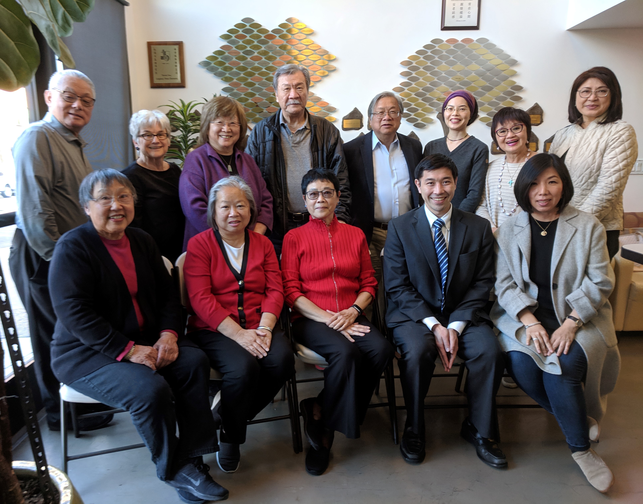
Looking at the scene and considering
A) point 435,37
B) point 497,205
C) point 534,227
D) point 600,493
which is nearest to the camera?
point 600,493

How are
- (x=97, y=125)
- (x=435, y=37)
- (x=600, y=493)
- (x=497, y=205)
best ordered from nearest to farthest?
(x=600, y=493), (x=497, y=205), (x=97, y=125), (x=435, y=37)

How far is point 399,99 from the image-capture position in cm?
278

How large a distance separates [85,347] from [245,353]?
676 mm

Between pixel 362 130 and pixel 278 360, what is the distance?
2.86 meters

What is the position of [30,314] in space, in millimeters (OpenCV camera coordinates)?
(-1485, 317, 2117)

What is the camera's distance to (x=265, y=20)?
13.1 feet

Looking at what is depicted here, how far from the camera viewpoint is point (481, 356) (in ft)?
6.67

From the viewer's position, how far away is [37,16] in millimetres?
885

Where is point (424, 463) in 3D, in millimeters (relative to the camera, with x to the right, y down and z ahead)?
(502, 1032, 2021)

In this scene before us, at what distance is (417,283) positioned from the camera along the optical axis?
2.25 metres

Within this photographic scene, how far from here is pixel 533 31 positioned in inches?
158

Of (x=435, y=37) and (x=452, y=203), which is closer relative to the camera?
(x=452, y=203)

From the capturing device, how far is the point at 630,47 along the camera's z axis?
13.2 feet

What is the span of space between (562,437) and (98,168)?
143 inches

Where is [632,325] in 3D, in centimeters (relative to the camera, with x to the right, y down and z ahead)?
(257, 61, 343)

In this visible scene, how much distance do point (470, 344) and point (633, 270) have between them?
2291mm

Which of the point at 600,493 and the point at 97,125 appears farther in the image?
the point at 97,125

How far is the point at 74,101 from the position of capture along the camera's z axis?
2.09m

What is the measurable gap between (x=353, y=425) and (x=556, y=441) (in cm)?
111

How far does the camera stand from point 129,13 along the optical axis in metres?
3.92

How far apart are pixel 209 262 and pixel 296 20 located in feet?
9.75
